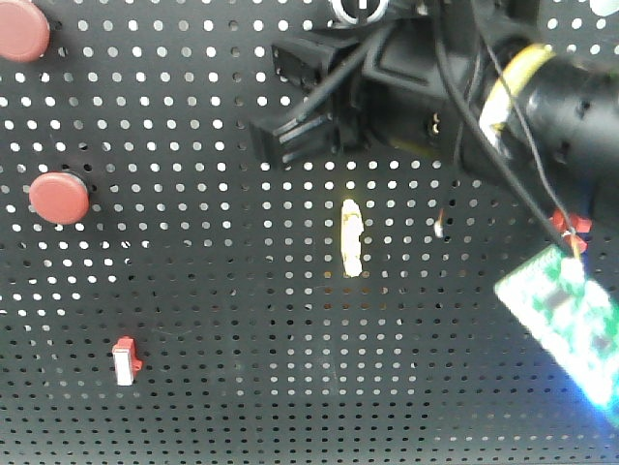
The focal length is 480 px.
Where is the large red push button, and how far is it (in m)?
(61, 199), 0.329 m
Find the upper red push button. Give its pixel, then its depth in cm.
(24, 27), 28.1 cm
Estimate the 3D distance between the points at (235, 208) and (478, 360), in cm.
25.6
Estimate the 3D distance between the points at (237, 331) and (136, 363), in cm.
9.6
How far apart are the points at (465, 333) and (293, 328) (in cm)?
15.2
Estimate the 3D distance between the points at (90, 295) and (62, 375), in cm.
9.5
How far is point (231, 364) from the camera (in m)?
0.430
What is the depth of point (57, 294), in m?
0.393
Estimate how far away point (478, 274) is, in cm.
39.4
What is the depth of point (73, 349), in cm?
41.6
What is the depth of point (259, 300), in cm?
40.1
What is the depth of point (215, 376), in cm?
43.6
